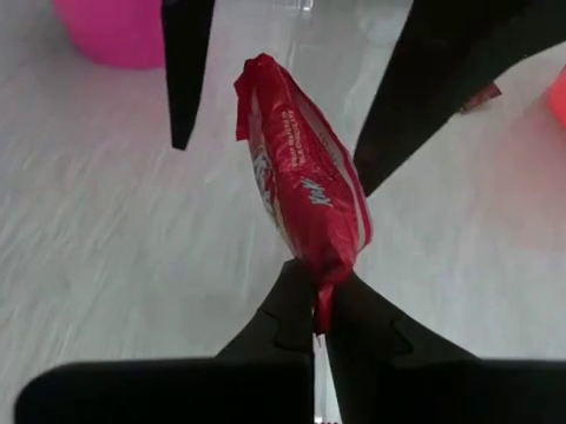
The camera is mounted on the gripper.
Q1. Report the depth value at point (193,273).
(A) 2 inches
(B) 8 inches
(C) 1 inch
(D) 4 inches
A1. (B)

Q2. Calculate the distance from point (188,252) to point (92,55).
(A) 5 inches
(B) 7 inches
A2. (B)

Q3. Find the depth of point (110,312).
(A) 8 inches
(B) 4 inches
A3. (A)

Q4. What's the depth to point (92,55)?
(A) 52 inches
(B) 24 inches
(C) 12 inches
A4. (C)

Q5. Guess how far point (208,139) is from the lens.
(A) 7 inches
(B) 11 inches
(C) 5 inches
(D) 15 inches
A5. (B)

